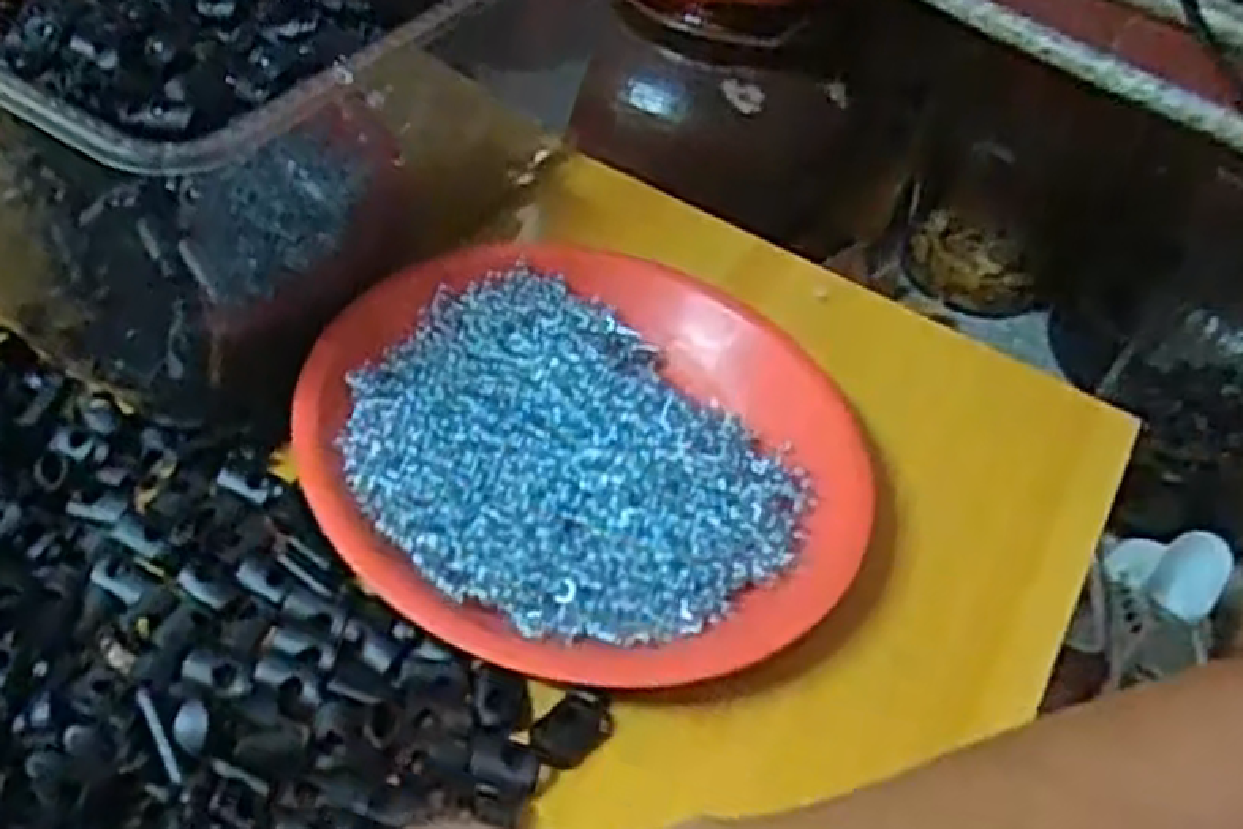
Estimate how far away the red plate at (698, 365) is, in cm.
42.9
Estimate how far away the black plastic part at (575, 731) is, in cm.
36.6
